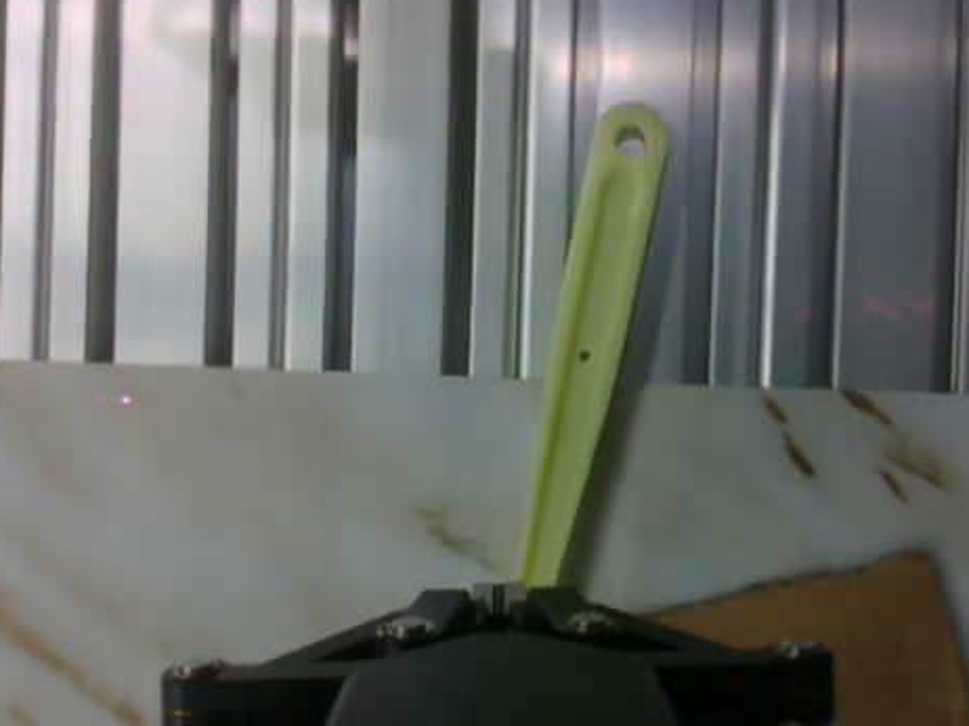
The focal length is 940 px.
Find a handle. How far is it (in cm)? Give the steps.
Position in the image: (628, 152)
Edge pixels: (555, 338), (621, 352)
Span in the image = √((621 − 555)² + (352 − 338)²) = 67 px
Real span ≈ 2.1 cm
Depth = focal length × real span / span in the image = 940 × 2.1 / 67 = 29.5 cm
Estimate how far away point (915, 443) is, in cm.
30.7
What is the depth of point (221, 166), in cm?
31.7
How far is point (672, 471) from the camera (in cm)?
31.0
